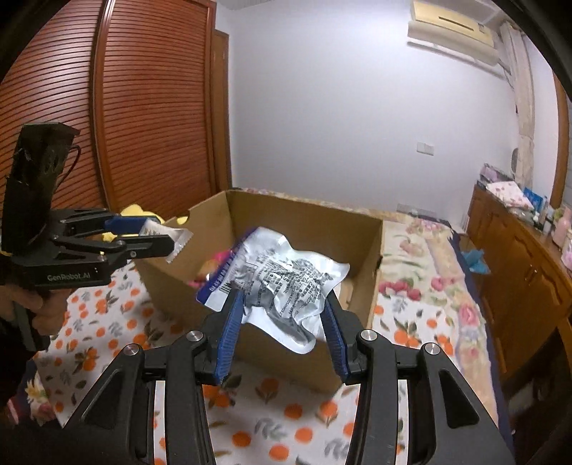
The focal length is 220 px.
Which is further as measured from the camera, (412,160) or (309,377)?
(412,160)

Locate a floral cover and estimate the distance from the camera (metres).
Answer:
(422, 257), 0.883 metres

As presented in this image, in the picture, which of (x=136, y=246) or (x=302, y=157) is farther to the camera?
(x=302, y=157)

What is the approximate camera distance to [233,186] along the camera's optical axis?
97.60 inches

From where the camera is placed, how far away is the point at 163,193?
979mm

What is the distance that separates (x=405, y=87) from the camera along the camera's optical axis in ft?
4.331

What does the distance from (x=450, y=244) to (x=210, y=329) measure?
132.4cm

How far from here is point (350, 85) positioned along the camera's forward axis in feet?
4.953

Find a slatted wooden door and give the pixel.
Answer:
[107, 107]

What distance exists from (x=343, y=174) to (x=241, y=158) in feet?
3.632

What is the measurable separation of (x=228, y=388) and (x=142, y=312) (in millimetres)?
197

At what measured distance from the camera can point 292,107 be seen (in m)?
1.803

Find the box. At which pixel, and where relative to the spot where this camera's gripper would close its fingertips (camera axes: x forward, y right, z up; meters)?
[304, 221], offset (0.253, 0.040, 0.063)

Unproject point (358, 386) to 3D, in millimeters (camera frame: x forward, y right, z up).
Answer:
(210, 94, -180)

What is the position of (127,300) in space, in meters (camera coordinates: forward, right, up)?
(0.317, -0.277, -0.115)

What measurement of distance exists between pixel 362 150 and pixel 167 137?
5.195 feet

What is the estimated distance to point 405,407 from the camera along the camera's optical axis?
0.559ft

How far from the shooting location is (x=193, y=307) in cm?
21.8

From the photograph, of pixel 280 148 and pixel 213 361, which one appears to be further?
pixel 280 148

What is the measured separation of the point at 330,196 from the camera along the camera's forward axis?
2.114 m
